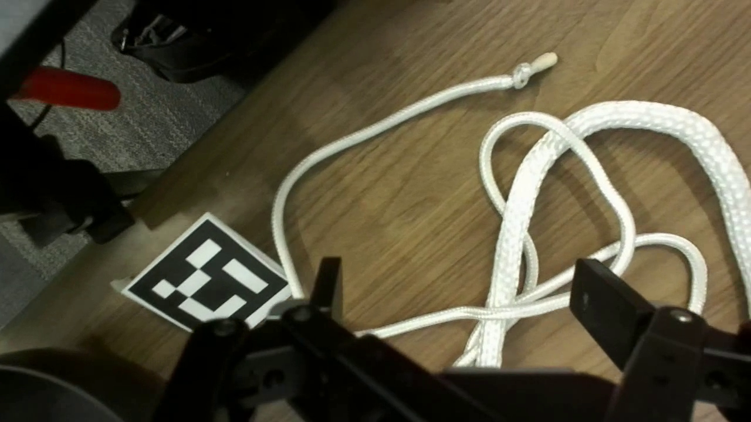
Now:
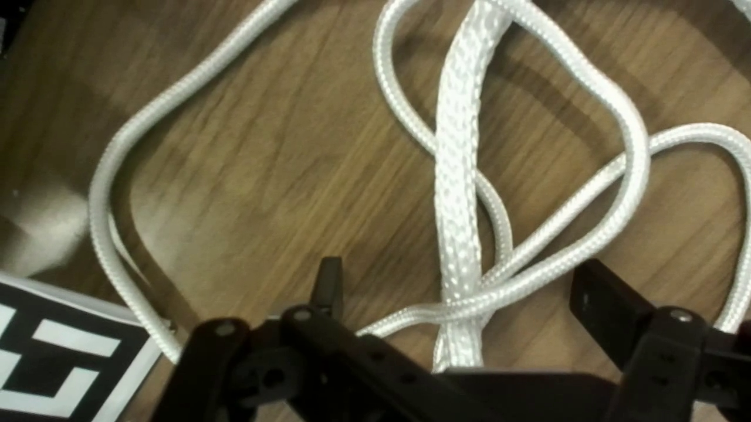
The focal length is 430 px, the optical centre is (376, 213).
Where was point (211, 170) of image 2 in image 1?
[357, 189]
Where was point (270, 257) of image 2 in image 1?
[377, 253]
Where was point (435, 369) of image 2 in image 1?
[463, 356]
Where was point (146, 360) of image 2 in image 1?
[275, 302]
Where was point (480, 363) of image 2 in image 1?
[500, 354]
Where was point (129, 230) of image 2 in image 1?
[291, 214]
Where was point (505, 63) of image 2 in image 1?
[558, 168]
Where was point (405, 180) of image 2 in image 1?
[477, 224]
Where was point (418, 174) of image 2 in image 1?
[486, 223]
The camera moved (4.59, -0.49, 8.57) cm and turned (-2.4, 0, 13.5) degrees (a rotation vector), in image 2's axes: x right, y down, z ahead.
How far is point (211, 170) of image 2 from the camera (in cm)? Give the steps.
Match in image 1: (357, 189)
Lens distortion: small
With the camera's turn undone = (357, 189) rotated by (2.4, 0, -13.5) degrees = (350, 176)
Shift in x = 350 - 211 = 139 px
Pixels from centre = 350 - 376 = -26 px
Depth = (focal length * move right - pixels from centre * move ahead) / shift = (430 * 4.59 - (-26) * 8.57) / 139 = (1973.7 - (-222.82)) / 139 = 2196.52 / 139 = 15.8 cm
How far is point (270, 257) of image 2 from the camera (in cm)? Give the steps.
Match in image 1: (377, 253)
Lens distortion: small
With the camera's turn undone = (377, 253) rotated by (2.4, 0, -13.5) degrees = (384, 234)
Shift in x = 384 - 270 = 114 px
Pixels from centre = 384 - 376 = 8 px
Depth = (focal length * move right - pixels from centre * move ahead) / shift = (430 * 4.59 - 8 * 8.57) / 114 = (1973.7 - 68.56) / 114 = 1905.14 / 114 = 16.7 cm
